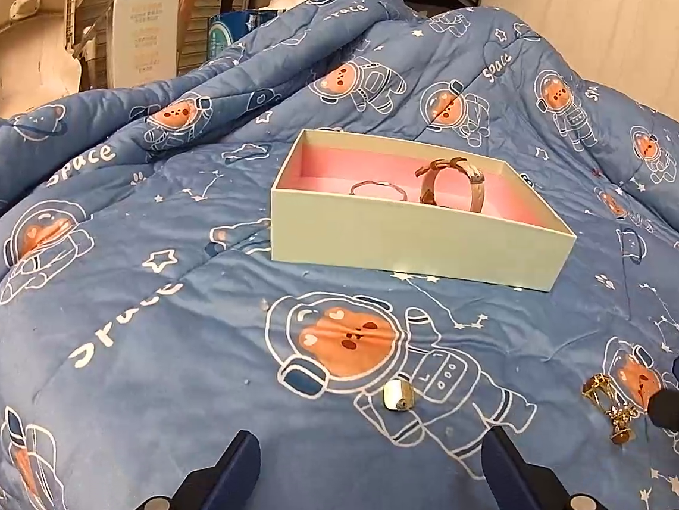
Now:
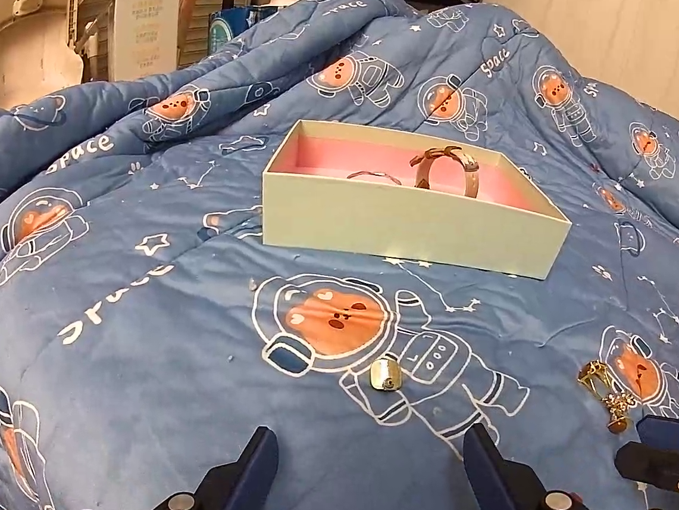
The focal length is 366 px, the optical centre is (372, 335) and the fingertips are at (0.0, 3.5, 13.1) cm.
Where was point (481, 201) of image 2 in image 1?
[487, 216]
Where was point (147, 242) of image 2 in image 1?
[154, 259]
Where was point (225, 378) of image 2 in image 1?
[241, 401]
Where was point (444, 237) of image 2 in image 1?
[451, 251]
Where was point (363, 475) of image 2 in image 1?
[378, 494]
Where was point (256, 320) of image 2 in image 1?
[270, 342]
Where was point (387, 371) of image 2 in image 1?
[400, 392]
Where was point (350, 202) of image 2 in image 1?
[358, 218]
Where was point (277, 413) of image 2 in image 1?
[294, 435]
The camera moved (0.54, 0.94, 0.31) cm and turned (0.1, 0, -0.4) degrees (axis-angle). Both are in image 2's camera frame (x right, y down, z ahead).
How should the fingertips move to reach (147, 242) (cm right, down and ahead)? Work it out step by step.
Same point in image 1: (154, 259)
Lens distortion: too large to triangulate
Depth by eye ≈ 19.0 cm
Right of the camera ≈ -13.9 cm
Down from the camera ≈ -5.7 cm
From the fingertips = (right, down, depth) - fingertips = (-13.9, -5.7, 19.0) - (0.0, 3.5, 13.1) = (-13.9, -9.2, 5.9) cm
Between the fingers? no
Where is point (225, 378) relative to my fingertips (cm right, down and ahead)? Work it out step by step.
Same point in image 1: (241, 401)
Lens distortion: small
With the camera's turn undone = (241, 401) rotated by (-0.1, 0, 0.4) degrees = (240, 401)
Shift in y = 401 - 378 = 23 px
Pixels from centre = 401 - 335 = 66 px
Depth = (focal length × move down - pixels from centre × move ahead) / shift = (366 × 0.94 - 66 × 0.31) / 23 = (344.04 - 20.46) / 23 = 323.58 / 23 = 14.1 cm
Right of the camera ≈ -6.0 cm
Down from the camera ≈ 1.7 cm
From the fingertips = (right, down, depth) - fingertips = (-6.0, 1.7, 14.1) - (0.0, 3.5, 13.1) = (-6.0, -1.8, 1.0) cm
Between the fingers? no
